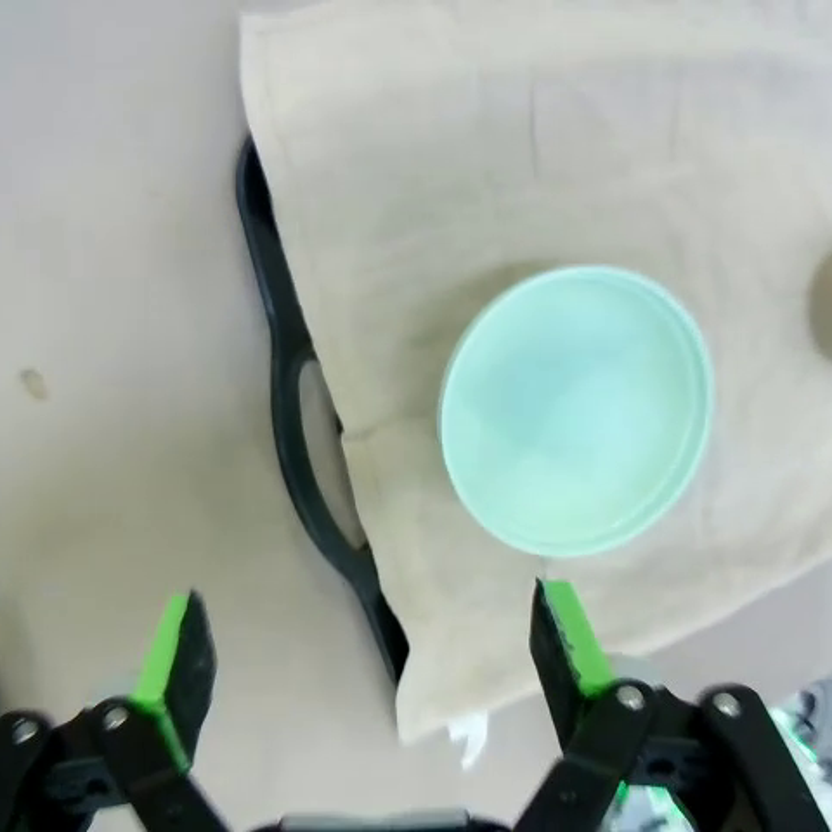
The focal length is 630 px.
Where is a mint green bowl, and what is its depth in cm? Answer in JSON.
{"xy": [576, 399], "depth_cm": 24.3}
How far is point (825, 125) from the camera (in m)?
0.276
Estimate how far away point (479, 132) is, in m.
0.241
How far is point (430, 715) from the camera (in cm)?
29.4
